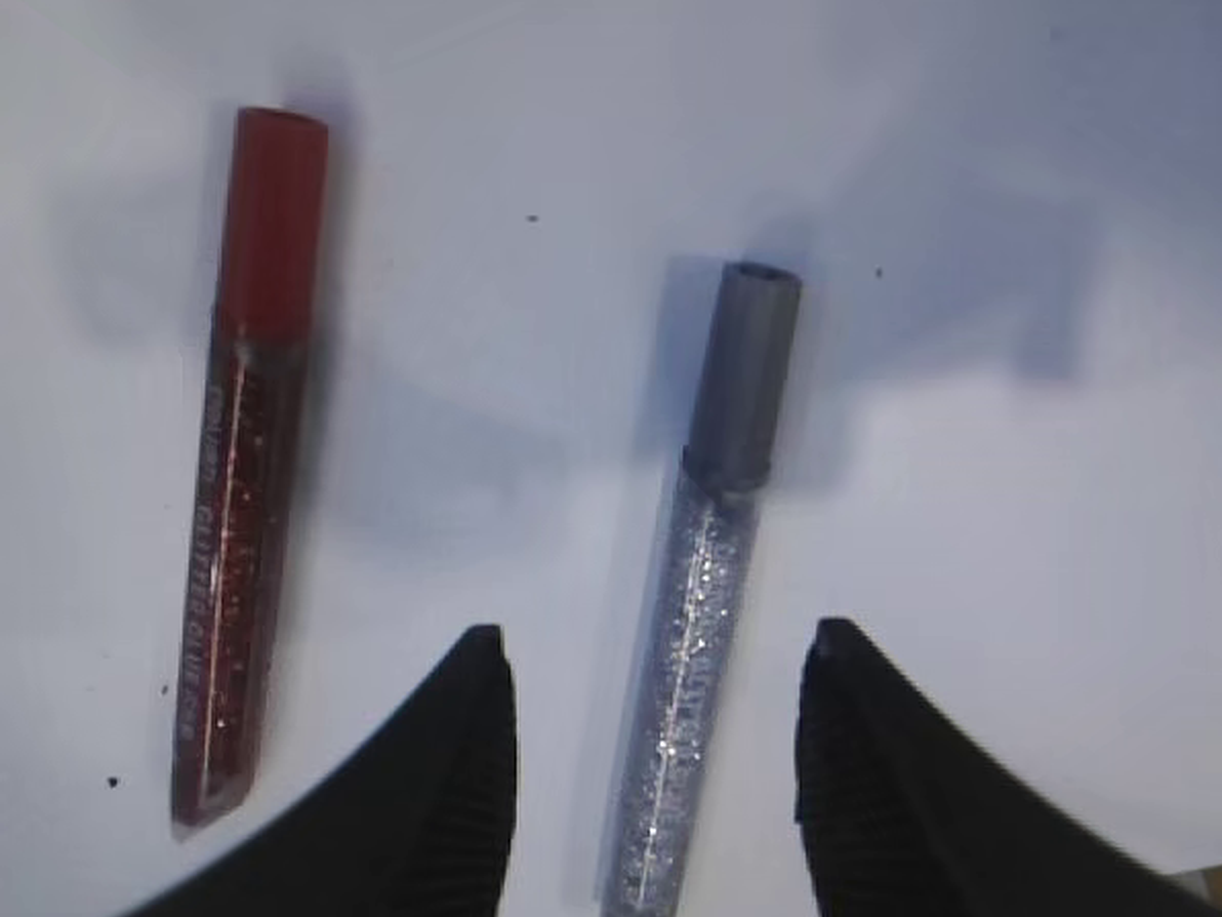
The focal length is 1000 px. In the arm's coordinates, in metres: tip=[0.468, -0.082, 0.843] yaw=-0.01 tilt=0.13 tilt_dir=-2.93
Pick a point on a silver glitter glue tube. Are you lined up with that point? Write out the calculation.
Silver glitter glue tube: pixel (702, 604)
Going straight down, the gripper lands at: (678, 493)
Error right in the picture ~ 0.004 m
Error up in the picture ~ -0.018 m
Picture right, in the arm's axes = (cos(yaw), sin(yaw)) = (cos(-0.01), sin(-0.01)) = (1.000, -0.010)
Picture up, in the arm's axes = (-sin(yaw), cos(yaw)) = (0.010, 1.000)
Move = error right * picture right + error up * picture up = 0.004 * (1.000, -0.010) + (-0.018) * (0.010, 1.000) = (0.004, -0.018) m
New position = tip + move = (0.468, -0.082) + (0.004, -0.018) = (0.472, -0.100) m
Distance to move = sqrt(0.004**2 + (-0.018)**2) = 0.018 m
Lined up (within 0.02 m)? 0.018 < 0.02, so yes
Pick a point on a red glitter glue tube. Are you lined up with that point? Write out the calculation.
Red glitter glue tube: pixel (249, 458)
Going straight down, the gripper lands at: (678, 493)
Error right in the picture ~ -0.068 m
Error up in the picture ~ 0.003 m
Picture right, in the arm's axes = (cos(yaw), sin(yaw)) = (cos(-0.01), sin(-0.01)) = (1.000, -0.010)
Picture up, in the arm's axes = (-sin(yaw), cos(yaw)) = (0.010, 1.000)
Move = error right * picture right + error up * picture up = -0.068 * (1.000, -0.010) + 0.003 * (0.010, 1.000) = (-0.068, 0.004) m
New position = tip + move = (0.468, -0.082) + (-0.068, 0.004) = (0.400, -0.078) m
Distance to move = sqrt((-0.068)**2 + 0.004**2) = 0.068 m
Lined up (within 0.02 m)? 0.068 >= 0.02, so no
